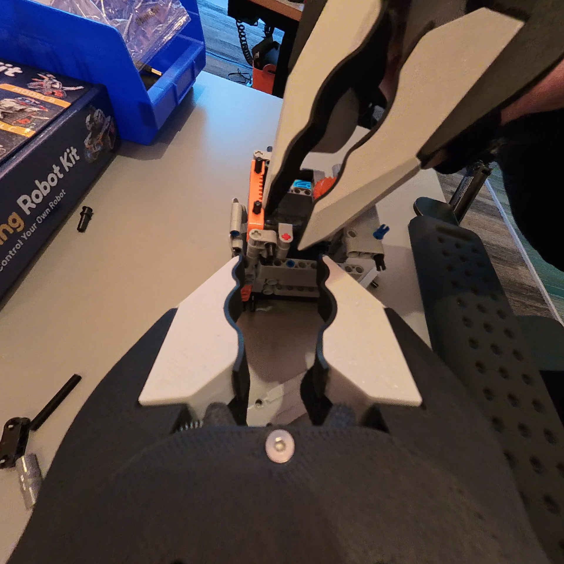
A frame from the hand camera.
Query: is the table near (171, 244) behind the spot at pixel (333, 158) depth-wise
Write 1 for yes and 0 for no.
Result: 0
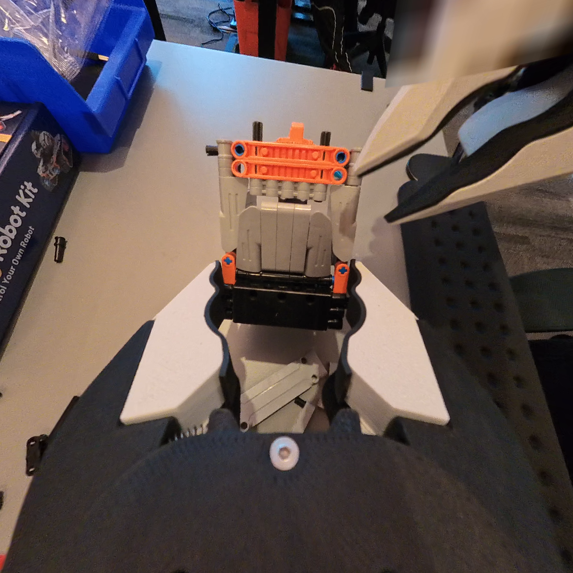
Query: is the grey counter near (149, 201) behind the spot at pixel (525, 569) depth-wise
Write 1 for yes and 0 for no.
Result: 1
